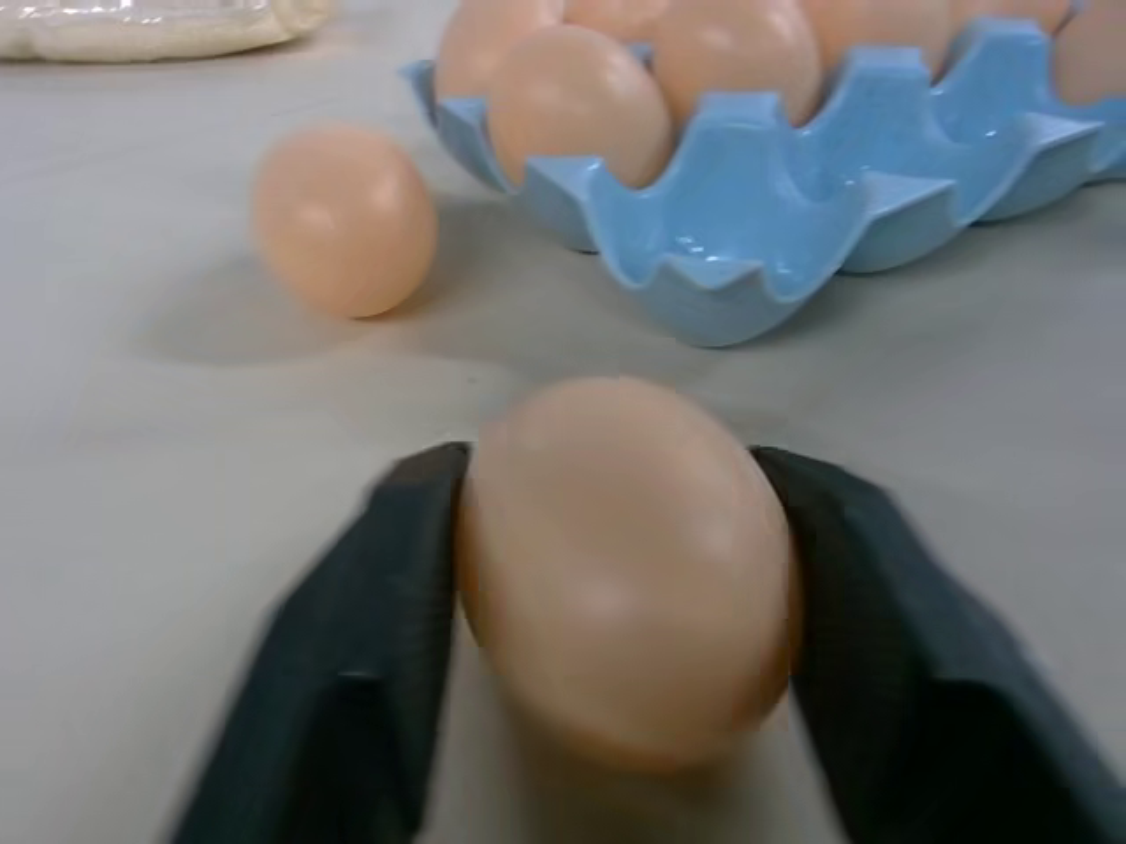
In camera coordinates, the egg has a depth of 3 in.
